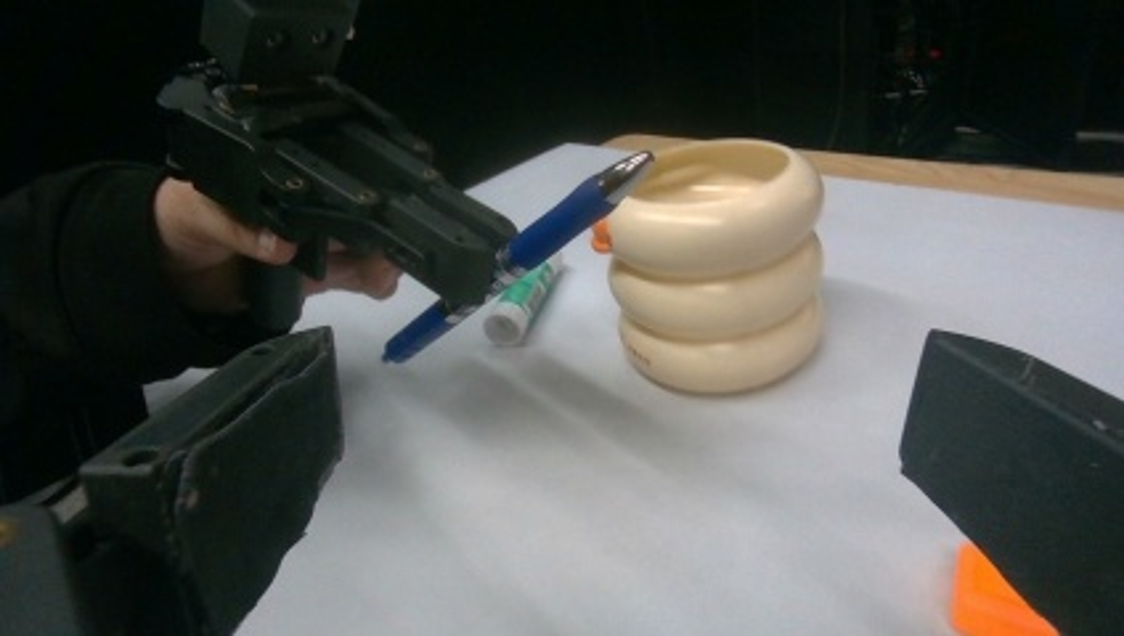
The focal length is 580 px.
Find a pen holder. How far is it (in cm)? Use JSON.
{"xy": [709, 237], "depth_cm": 23.0}
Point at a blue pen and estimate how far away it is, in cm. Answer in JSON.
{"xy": [603, 192], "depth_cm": 15.8}
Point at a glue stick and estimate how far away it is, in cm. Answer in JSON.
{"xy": [520, 300], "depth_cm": 36.2}
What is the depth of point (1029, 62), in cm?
150.0
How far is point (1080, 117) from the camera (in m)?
1.39
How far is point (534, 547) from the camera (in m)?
0.23
